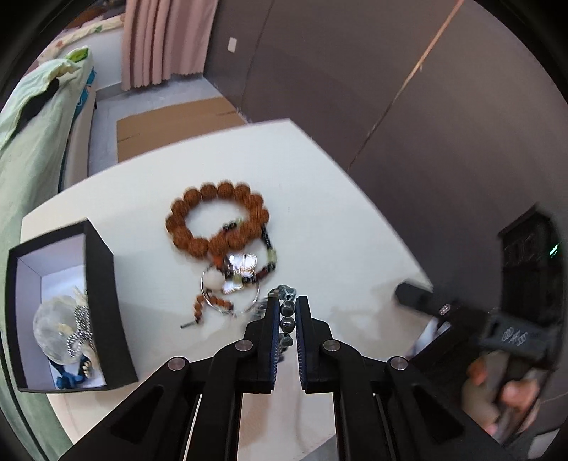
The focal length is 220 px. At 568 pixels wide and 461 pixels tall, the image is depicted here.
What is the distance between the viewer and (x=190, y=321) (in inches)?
6.09

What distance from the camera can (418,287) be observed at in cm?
12.7

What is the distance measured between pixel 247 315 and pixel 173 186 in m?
0.153

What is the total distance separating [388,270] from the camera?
231 millimetres

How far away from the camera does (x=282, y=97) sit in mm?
749

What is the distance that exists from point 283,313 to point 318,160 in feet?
0.764

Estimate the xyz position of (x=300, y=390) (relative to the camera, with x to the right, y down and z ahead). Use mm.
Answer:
(12, 118, 151)

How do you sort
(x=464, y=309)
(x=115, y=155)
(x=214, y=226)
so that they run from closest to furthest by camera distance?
(x=464, y=309)
(x=214, y=226)
(x=115, y=155)

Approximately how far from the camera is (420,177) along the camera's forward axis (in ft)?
1.583

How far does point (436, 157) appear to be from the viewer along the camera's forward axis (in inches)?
16.60

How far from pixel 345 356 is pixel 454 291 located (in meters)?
0.655

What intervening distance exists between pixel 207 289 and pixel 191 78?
1.745 metres

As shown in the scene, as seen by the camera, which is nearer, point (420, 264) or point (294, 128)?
point (294, 128)

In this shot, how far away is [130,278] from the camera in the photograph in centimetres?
15.2

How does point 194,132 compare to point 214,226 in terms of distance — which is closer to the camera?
point 214,226

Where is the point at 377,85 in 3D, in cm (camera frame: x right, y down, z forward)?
(25.7, -44.9, 44.7)

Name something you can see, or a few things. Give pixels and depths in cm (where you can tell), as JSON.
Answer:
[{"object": "worktop", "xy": [320, 220], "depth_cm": 23.8}, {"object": "box", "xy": [107, 284], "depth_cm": 12.4}, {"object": "dark bracelet", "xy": [287, 321]}]

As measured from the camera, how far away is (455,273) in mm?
482
